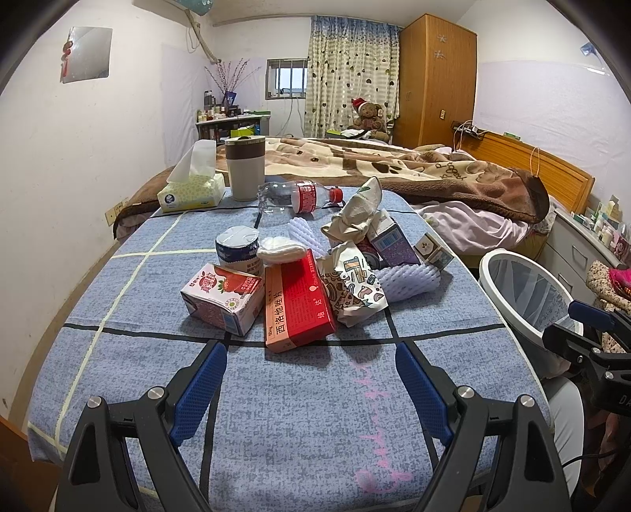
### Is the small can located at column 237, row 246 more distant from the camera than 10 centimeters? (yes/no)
yes

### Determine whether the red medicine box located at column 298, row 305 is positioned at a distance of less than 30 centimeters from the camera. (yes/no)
yes

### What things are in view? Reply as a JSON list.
["table with blue-grey cloth", "tissue box", "tumbler", "plastic bottle", "red box", "crumpled paper", "waste bin", "bed", "wardrobe", "curtain", "teddy bear", "two grippers"]

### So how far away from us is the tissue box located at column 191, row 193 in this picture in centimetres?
roughly 42.4 centimeters

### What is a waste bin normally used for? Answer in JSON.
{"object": "waste bin", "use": "holding rubbish"}

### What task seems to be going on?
A two-gripper setup seems about to pick up or sort the pile of items on the table.

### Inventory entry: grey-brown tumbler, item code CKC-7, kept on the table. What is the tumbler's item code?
The tumbler's item code is CKC-7.

